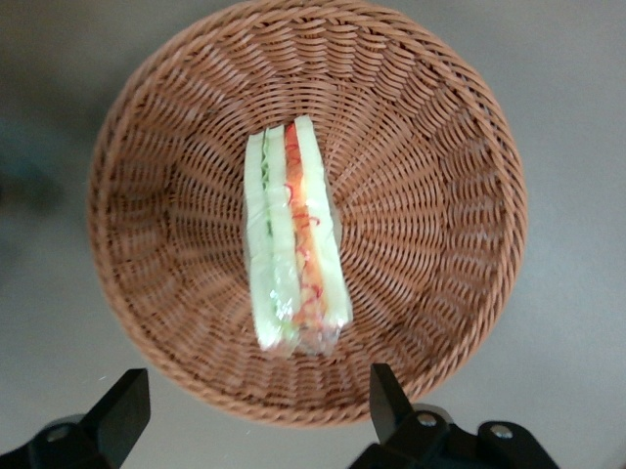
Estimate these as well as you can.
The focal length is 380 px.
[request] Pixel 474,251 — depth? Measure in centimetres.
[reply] 27.3 cm
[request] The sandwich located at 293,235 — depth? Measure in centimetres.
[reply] 20.9 cm
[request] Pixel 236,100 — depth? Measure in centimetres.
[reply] 27.3 cm
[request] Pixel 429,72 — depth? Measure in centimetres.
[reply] 23.6 cm
